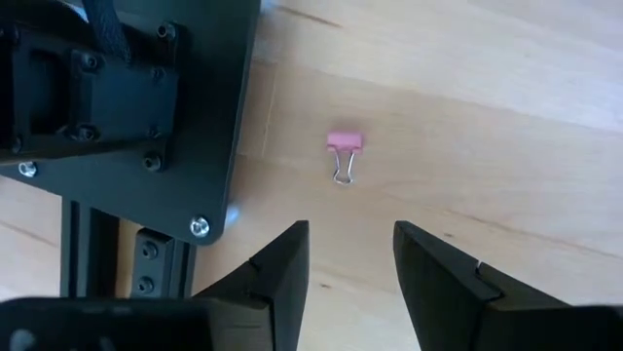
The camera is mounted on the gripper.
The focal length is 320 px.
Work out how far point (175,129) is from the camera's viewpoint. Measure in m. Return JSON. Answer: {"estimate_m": 0.131}
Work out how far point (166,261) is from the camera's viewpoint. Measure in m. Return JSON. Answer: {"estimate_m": 0.152}
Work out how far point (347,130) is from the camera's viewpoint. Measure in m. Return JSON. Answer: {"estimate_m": 0.139}
